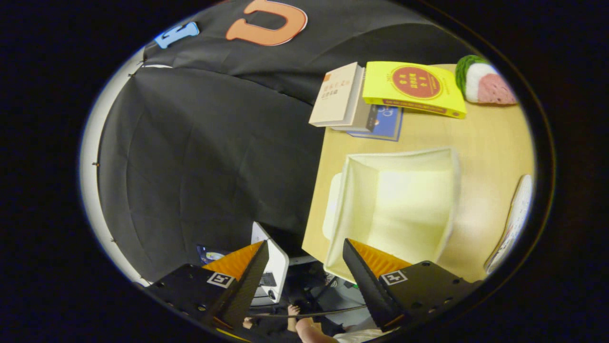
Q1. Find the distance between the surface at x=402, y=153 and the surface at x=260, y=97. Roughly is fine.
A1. 81 cm

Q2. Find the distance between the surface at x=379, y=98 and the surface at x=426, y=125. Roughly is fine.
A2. 15 cm

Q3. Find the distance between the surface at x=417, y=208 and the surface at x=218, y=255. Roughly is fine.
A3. 91 cm

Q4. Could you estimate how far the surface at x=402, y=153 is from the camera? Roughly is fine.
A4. 19 cm

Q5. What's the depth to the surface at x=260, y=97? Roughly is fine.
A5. 72 cm

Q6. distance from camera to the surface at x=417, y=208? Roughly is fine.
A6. 27 cm

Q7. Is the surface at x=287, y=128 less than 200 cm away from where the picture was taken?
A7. yes

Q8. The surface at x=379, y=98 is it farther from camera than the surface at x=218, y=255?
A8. no

